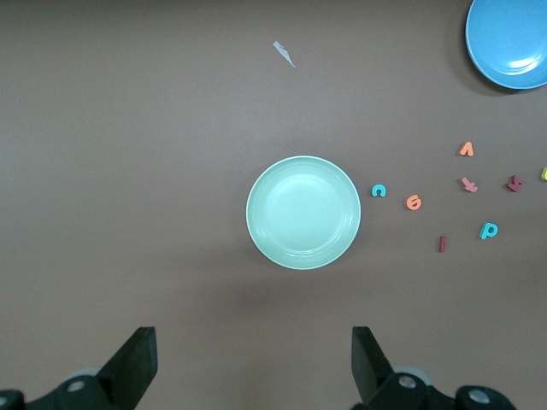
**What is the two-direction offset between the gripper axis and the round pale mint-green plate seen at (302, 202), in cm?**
right 5.7 centimetres, up 3.5 centimetres

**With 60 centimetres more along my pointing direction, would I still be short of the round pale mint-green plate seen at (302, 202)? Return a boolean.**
false

